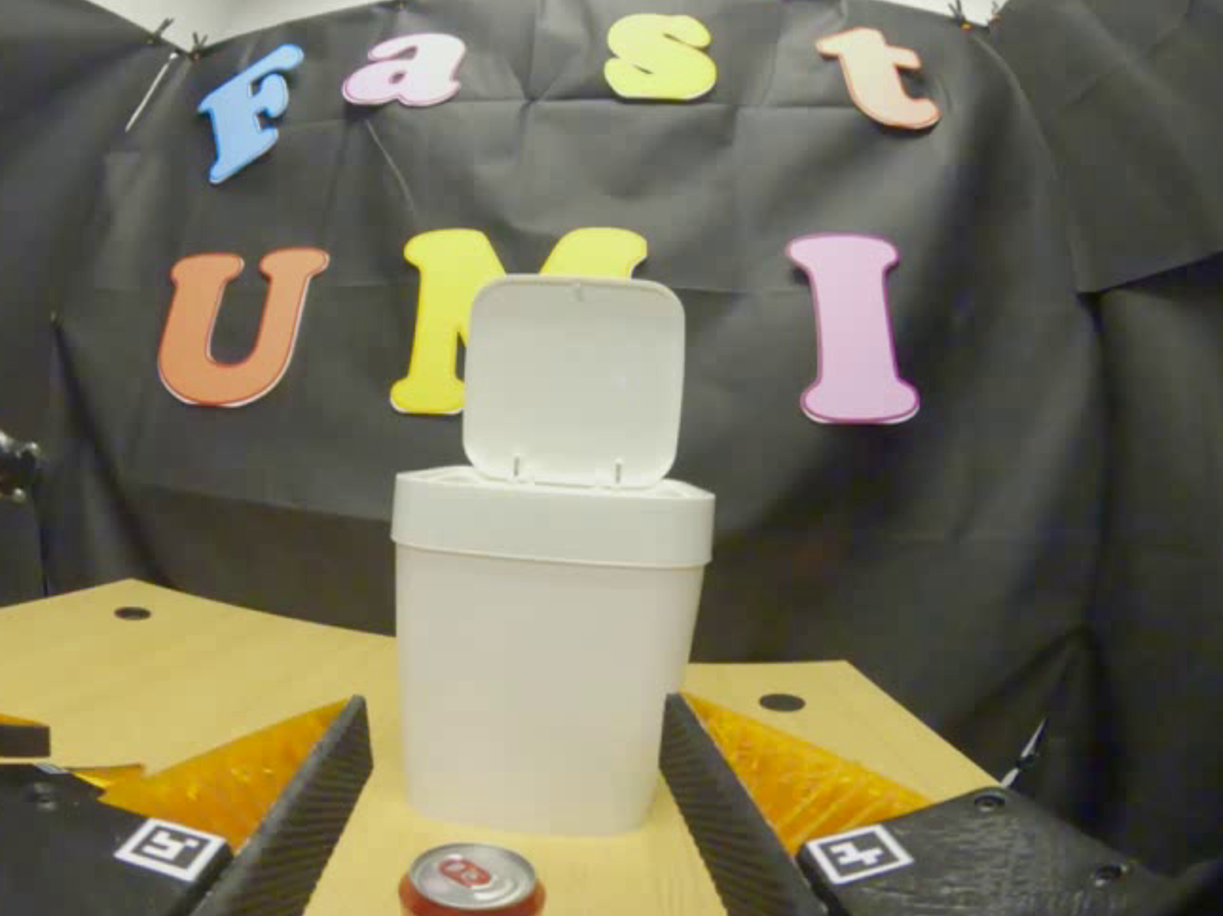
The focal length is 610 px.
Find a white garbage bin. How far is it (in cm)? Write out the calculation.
Position in the image: (548, 651)
Opposite edges: (397, 555), (710, 555)
Apparent span = 710 - 397 = 313 px
True span: about 18.9 cm
Distance from the camera = focal length * true span / apparent span = 610 * 18.9 / 313 = 36.8 cm
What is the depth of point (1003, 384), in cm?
66.4
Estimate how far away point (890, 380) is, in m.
0.68
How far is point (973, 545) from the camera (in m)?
0.67
